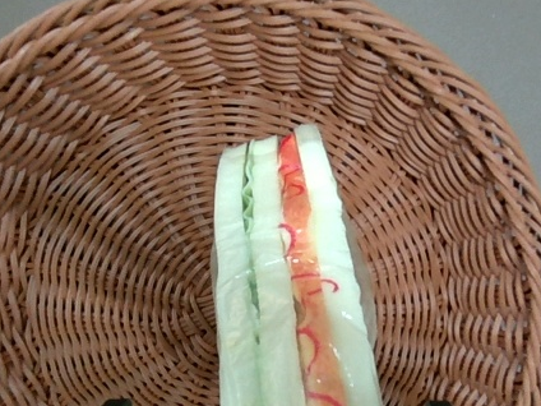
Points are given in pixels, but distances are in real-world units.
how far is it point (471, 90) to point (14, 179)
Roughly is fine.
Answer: ~8 inches
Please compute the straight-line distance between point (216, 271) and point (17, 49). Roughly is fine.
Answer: ~5 inches
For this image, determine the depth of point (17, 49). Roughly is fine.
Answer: ~8 inches
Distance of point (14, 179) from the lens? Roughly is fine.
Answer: ~10 inches
